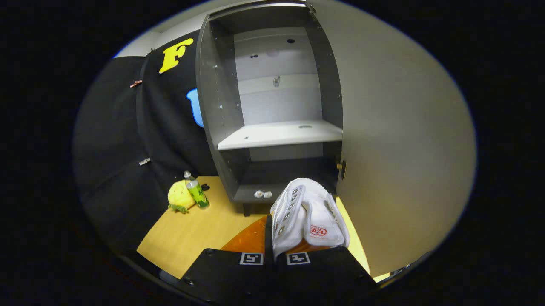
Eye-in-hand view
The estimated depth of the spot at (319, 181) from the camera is 46cm.
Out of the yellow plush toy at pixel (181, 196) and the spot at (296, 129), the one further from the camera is the yellow plush toy at pixel (181, 196).
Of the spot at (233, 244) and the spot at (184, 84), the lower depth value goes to the spot at (233, 244).
